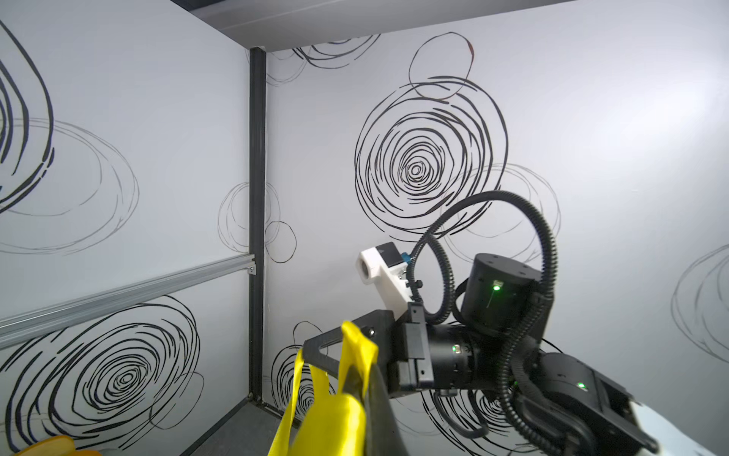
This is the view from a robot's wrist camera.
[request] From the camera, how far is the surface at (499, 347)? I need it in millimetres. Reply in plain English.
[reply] Estimated at 236mm.
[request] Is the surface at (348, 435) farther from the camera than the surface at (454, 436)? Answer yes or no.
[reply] no
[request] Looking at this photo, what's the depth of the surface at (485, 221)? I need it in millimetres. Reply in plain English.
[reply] About 496mm.
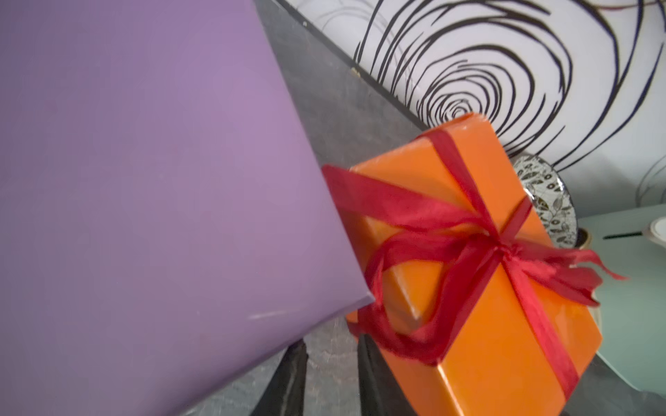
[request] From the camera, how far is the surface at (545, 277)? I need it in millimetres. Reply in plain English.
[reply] Estimated at 148mm.
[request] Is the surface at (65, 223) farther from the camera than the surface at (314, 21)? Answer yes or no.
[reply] no
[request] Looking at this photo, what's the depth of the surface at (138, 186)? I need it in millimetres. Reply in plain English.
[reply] About 86mm.
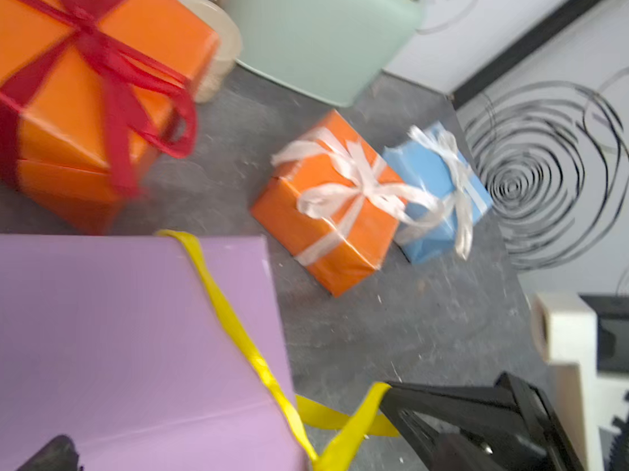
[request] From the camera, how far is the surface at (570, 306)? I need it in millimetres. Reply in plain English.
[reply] Estimated at 226mm.
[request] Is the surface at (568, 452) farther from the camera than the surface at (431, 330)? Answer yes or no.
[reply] no
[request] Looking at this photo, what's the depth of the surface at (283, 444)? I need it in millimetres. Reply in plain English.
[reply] About 209mm.
